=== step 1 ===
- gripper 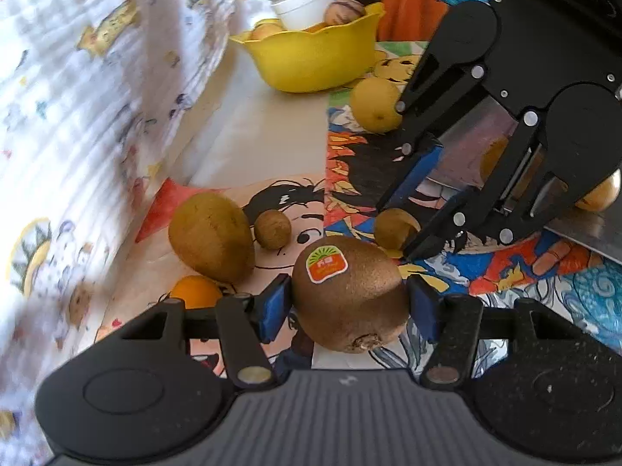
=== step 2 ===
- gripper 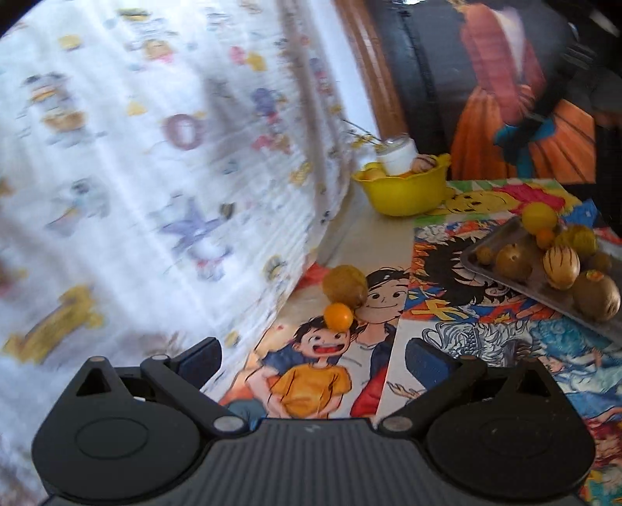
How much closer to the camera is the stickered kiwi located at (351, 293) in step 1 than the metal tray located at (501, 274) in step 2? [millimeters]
167 mm
